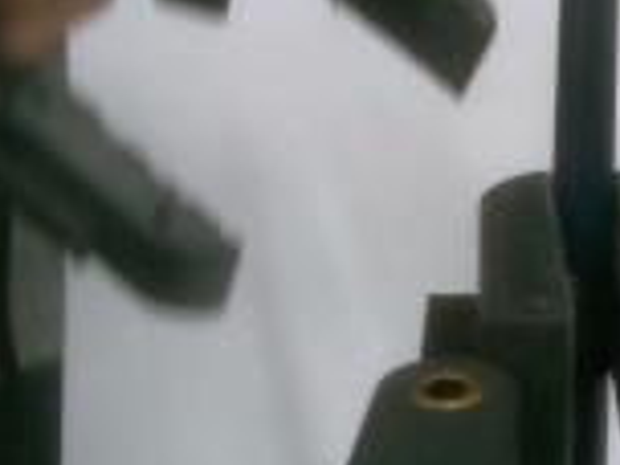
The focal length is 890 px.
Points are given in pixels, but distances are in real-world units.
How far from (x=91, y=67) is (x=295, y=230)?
0.148 meters

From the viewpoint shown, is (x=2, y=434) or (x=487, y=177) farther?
(x=487, y=177)

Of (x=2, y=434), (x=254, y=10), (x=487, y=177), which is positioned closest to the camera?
(x=2, y=434)

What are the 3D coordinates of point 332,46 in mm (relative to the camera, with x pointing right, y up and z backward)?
(11, 84, -403)

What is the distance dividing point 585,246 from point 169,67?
344 millimetres

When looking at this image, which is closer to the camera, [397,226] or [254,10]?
[397,226]

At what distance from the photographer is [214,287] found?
0.464ft

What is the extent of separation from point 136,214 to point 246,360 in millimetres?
172

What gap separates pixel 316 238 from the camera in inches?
12.99

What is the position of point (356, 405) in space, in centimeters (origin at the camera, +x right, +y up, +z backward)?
(1.6, -5.4, -28.2)

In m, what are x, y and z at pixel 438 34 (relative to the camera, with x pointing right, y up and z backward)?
(0.027, 0.042, -0.184)

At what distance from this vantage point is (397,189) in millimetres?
338

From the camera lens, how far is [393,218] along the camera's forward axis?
32.9 centimetres

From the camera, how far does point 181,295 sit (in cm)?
14.2

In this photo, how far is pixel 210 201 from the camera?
0.354 m

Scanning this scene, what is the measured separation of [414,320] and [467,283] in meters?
0.023

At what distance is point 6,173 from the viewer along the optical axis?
0.145m

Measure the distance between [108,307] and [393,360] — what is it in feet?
0.341

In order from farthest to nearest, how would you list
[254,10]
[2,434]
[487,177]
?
[254,10], [487,177], [2,434]

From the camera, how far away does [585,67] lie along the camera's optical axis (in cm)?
9.1

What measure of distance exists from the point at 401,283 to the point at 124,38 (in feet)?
0.660

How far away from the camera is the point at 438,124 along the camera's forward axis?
358mm
